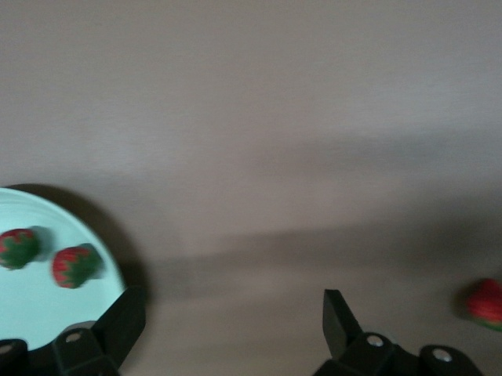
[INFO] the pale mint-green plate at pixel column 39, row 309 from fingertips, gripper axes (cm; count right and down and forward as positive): (-17.3, 4.7, 9.0)
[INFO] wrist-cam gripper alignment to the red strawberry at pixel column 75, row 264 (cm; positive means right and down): (-12.3, -0.2)
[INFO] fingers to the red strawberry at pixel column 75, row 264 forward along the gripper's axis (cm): 6.3
